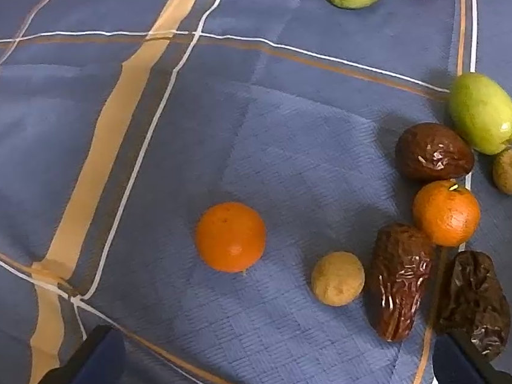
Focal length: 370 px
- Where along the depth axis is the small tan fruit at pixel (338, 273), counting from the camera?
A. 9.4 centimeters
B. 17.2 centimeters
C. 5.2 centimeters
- B
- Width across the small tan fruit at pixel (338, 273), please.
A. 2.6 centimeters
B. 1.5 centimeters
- A
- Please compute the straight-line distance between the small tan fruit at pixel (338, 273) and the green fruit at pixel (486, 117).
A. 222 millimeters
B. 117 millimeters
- B
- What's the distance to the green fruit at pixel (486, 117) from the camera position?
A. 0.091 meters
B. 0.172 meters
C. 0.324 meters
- B
